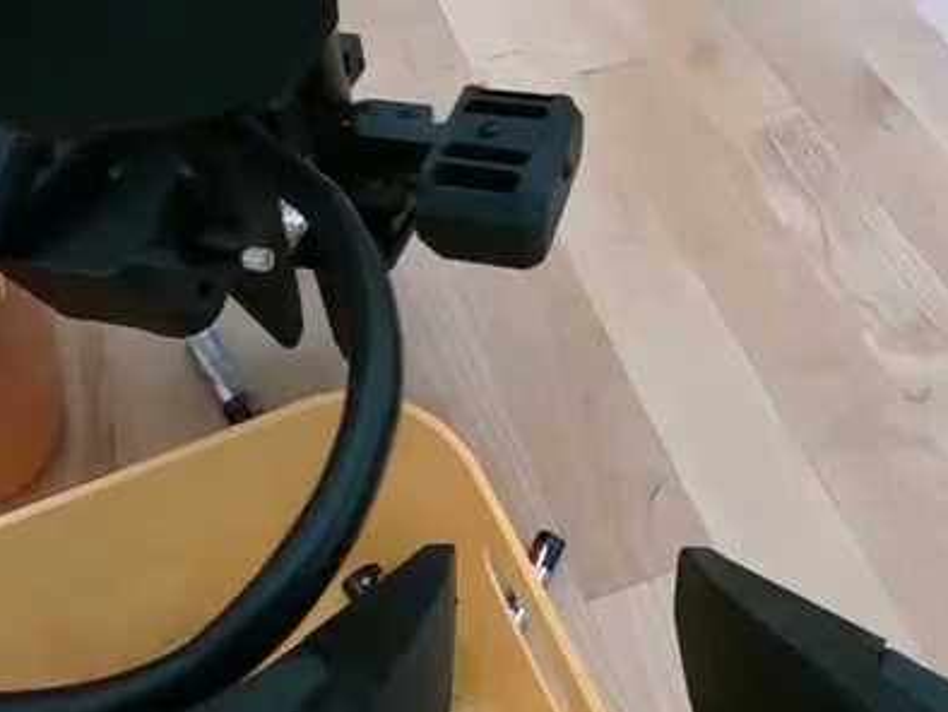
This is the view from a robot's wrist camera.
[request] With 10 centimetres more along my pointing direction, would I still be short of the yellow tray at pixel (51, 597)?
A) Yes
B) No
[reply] B
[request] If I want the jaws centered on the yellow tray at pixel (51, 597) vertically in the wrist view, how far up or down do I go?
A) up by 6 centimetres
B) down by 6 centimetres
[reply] B
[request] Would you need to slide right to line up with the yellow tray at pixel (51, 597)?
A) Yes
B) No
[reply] B
